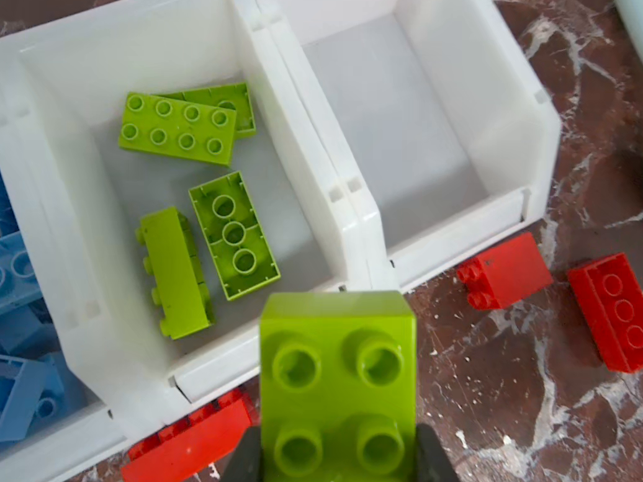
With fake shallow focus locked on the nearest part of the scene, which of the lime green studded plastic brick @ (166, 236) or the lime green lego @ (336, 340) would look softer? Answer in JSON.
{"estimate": "the lime green studded plastic brick"}
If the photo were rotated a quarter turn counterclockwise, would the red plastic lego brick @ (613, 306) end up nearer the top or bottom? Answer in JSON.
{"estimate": "top"}
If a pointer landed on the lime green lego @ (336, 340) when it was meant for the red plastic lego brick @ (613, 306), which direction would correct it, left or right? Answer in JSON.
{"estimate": "right"}
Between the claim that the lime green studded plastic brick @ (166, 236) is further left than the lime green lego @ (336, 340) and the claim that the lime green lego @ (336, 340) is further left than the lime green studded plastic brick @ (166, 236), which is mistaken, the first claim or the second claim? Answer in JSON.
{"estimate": "the second claim"}
